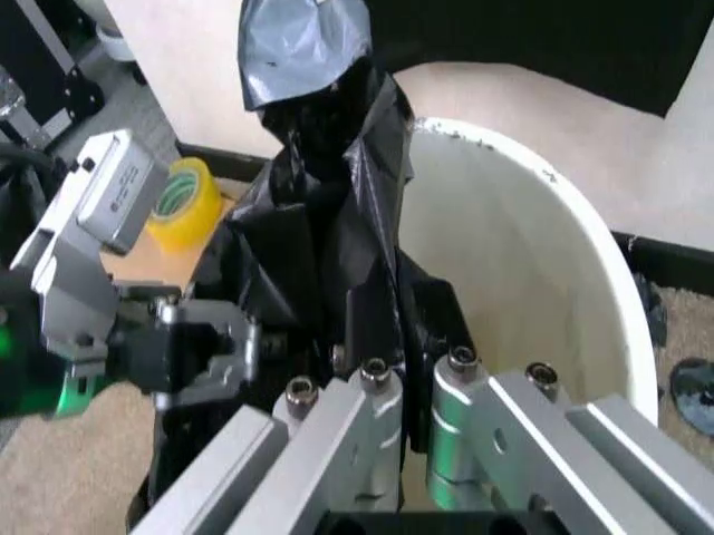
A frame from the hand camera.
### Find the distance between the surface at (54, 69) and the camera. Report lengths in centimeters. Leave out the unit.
91.7

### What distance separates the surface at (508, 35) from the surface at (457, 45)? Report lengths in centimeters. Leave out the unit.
4.4

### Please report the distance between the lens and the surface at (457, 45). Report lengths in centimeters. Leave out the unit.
33.5

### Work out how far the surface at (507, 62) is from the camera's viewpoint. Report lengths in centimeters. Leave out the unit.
32.5

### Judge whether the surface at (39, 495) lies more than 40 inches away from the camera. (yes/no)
no

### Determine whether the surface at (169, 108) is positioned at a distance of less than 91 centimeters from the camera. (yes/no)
yes

